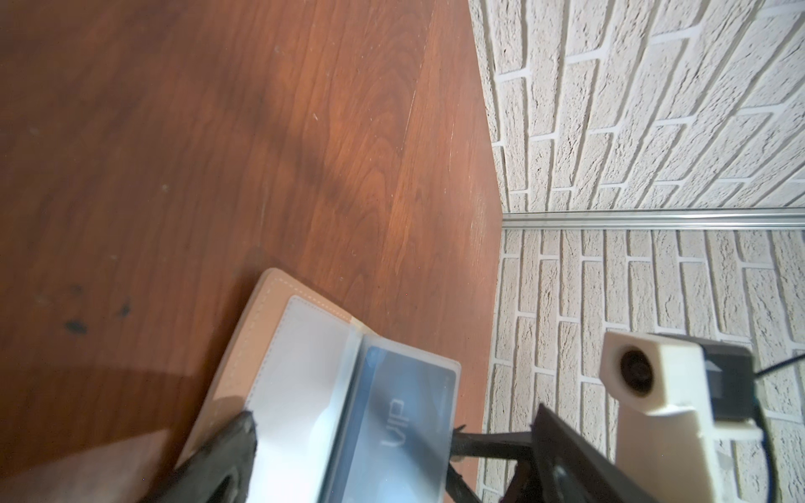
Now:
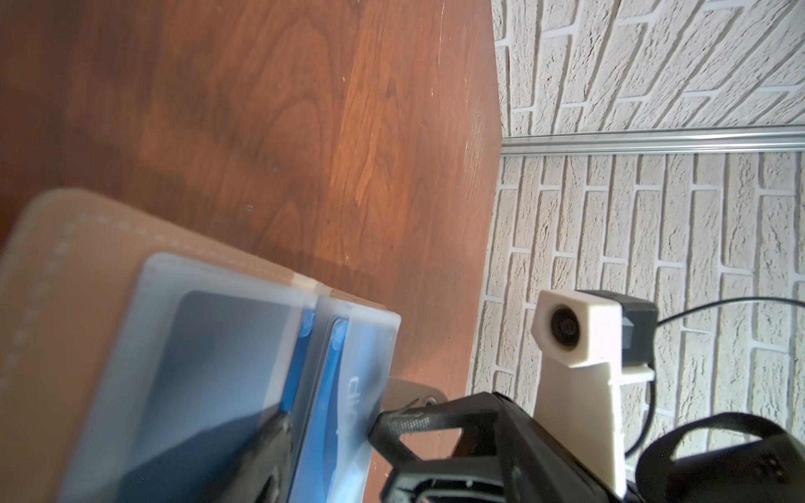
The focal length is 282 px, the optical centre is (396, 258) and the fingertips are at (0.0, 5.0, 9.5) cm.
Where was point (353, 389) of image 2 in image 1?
[397, 410]
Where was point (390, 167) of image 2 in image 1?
[416, 247]
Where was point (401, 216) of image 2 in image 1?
[423, 283]
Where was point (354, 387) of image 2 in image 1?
[397, 409]
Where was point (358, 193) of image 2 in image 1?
[396, 266]
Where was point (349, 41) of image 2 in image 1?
[396, 173]
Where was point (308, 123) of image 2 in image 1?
[372, 225]
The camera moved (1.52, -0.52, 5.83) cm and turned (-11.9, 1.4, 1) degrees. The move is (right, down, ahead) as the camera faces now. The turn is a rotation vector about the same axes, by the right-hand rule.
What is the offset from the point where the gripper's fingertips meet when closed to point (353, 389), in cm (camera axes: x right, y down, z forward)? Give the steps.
In image 1: (397, 410)
Lens distortion: small, but non-square pixels can throw off triangulation
Estimated depth ≈ 13.1 cm
Right of the camera ≈ -2.0 cm
Down from the camera ≈ 5.7 cm
Offset = (right, down, depth) − fingertips = (-2.0, 5.7, 13.1) − (0.0, 5.0, 9.5) = (-2.0, 0.7, 3.6) cm
Between the fingers? no
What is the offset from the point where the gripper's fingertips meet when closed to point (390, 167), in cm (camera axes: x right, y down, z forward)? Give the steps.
In image 1: (416, 247)
Lens distortion: small, but non-square pixels can throw off triangulation
Estimated depth ≈ 17.9 cm
Right of the camera ≈ -0.4 cm
Down from the camera ≈ -5.4 cm
Offset = (right, down, depth) − fingertips = (-0.4, -5.4, 17.9) − (0.0, 5.0, 9.5) = (-0.4, -10.4, 8.4) cm
Between the fingers? no
